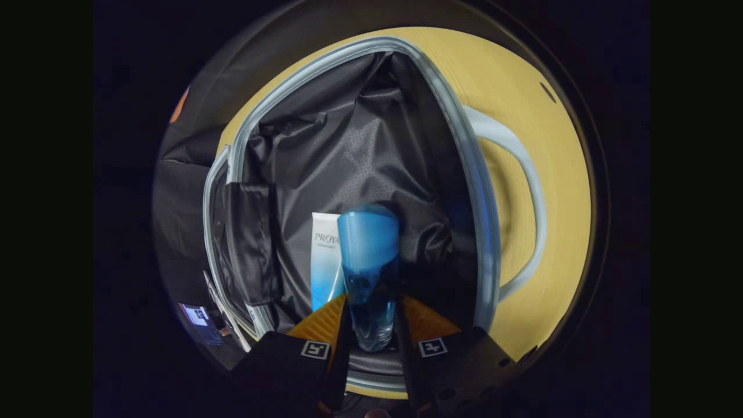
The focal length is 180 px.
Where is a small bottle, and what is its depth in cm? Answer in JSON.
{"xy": [367, 224], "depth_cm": 11.0}
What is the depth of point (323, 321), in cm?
9.5
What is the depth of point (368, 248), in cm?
11.1
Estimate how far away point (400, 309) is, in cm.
11.0
